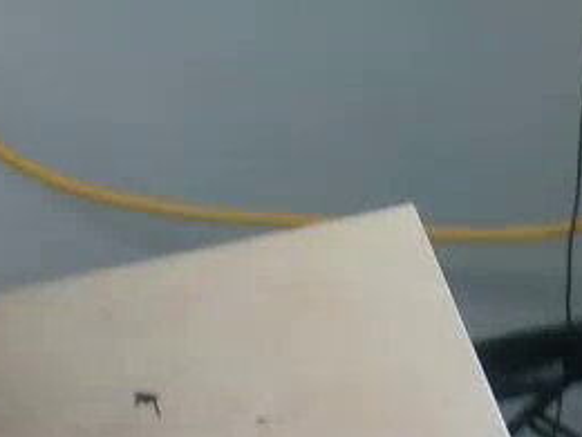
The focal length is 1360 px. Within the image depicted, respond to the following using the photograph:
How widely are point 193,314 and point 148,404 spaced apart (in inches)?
2.43

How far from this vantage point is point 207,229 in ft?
4.331

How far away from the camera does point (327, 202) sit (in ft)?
4.440

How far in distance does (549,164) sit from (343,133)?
0.230 m

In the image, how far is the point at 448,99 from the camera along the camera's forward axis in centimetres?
130.8

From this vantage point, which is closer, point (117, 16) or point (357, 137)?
point (117, 16)

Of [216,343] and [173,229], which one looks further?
[173,229]

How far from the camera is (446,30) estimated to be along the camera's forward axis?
126.0 cm

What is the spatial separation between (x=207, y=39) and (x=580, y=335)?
600 millimetres

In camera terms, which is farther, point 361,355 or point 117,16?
point 117,16

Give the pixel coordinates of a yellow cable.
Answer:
[130, 198]

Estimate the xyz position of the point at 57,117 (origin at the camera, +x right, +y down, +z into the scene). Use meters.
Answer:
(-0.203, -0.088, 1.226)

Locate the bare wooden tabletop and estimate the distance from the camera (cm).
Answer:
(265,388), 65.3 cm

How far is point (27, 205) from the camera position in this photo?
1.264m

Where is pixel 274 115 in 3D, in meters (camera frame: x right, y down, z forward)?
(-0.015, -0.096, 1.276)

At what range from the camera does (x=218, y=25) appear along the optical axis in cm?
120.6

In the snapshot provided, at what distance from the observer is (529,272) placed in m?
1.483

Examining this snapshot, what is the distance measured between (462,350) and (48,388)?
7.88 inches

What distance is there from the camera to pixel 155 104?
1.241m
